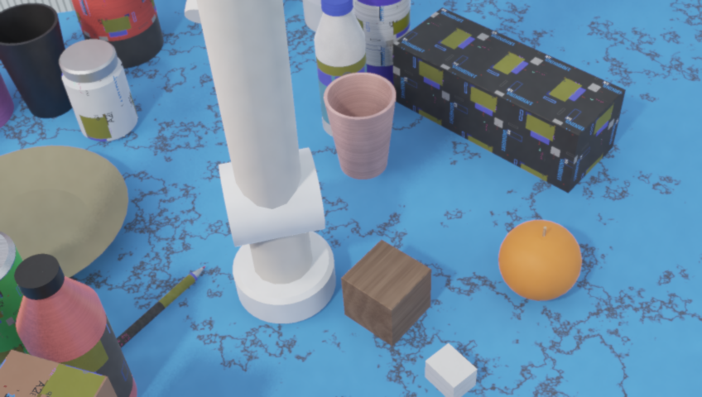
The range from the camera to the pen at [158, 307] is 77 centimeters.
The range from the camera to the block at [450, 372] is 69 centimeters.
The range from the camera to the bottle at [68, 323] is 61 centimeters.
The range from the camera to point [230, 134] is 61 centimeters.
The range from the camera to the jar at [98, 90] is 88 centimeters.
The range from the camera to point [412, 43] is 89 centimeters.
